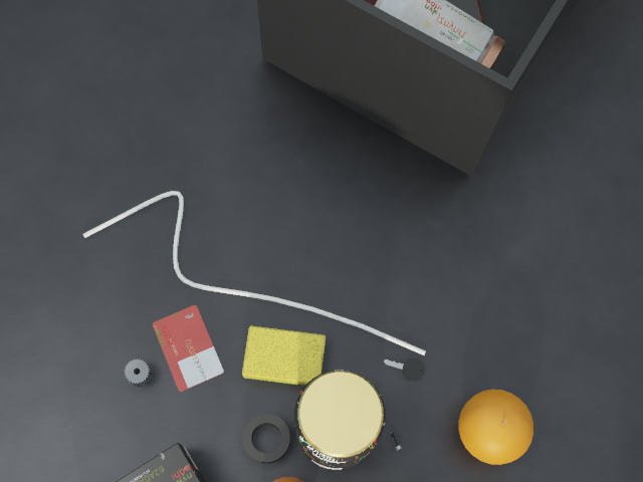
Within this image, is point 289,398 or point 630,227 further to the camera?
point 630,227

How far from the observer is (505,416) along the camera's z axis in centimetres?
90.9

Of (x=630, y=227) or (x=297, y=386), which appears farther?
(x=630, y=227)

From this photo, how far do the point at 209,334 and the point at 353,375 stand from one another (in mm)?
218

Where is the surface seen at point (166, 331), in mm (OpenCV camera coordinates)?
(-176, 103, 1002)

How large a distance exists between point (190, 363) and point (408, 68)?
402mm

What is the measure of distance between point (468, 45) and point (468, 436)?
1.415 feet

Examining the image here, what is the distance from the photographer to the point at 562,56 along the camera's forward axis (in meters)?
1.12

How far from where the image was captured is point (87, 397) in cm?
97.9

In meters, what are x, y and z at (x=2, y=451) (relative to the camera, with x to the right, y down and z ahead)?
(-0.346, 0.228, 0.959)

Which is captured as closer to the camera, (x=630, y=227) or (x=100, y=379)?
(x=100, y=379)

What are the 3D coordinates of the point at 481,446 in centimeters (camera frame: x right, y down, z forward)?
(16.5, 21.1, 91.1)

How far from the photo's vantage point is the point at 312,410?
842 millimetres

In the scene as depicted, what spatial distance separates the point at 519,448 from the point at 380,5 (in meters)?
0.51

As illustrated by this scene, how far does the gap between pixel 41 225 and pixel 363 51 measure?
426mm

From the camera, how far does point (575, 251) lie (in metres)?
1.04

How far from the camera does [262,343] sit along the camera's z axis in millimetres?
975

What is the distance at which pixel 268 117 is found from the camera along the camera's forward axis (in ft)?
3.57

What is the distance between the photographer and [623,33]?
1.13m

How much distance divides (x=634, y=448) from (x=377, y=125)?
475 mm

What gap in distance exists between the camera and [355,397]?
2.777ft
